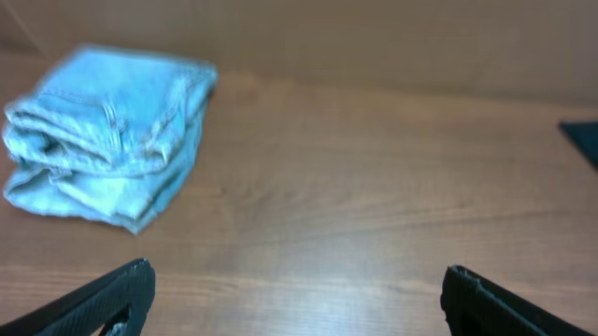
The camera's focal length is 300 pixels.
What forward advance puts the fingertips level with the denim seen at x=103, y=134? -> about 318 mm
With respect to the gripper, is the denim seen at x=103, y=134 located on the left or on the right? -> left
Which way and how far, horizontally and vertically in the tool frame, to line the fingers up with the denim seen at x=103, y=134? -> left: 270 mm and down: 68 mm
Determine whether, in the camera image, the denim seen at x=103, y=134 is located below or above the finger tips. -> above
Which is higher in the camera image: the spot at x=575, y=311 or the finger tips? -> the finger tips
